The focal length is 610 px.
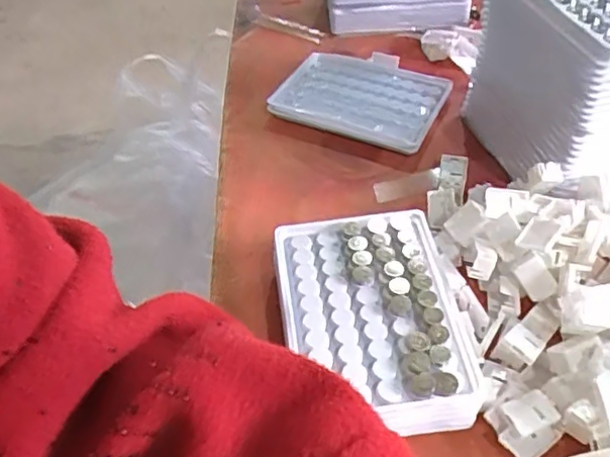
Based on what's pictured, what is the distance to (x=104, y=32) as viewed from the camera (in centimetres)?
155.6

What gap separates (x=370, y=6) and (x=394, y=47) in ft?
0.14

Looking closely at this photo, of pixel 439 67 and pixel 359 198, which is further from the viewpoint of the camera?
pixel 439 67

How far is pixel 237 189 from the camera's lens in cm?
45.1

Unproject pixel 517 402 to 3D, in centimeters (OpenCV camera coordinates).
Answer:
(11.1, 9.1, 32.0)

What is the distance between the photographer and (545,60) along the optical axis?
388 millimetres

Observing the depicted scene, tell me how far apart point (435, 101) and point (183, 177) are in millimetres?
356

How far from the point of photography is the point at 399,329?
332mm

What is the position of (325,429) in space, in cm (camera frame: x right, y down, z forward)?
(0.8, 7.8, 23.8)

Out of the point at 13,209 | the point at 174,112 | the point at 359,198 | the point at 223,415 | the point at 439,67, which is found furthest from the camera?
the point at 174,112

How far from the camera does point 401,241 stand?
372mm

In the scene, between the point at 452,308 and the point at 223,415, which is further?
the point at 452,308

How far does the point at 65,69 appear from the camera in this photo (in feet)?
5.10

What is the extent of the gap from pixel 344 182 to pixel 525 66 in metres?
0.15

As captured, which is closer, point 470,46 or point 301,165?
point 301,165

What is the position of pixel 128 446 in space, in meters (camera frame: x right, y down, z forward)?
(-0.070, 0.086, 0.243)

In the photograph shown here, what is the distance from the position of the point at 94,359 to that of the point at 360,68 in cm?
36.1

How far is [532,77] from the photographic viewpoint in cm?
41.9

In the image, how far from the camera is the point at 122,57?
1.53 metres

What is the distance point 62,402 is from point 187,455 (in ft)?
0.18

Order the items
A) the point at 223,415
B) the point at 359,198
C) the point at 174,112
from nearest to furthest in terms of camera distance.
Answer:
the point at 223,415, the point at 359,198, the point at 174,112

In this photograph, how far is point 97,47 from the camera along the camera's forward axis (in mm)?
1547

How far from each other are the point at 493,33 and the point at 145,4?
129.9 cm
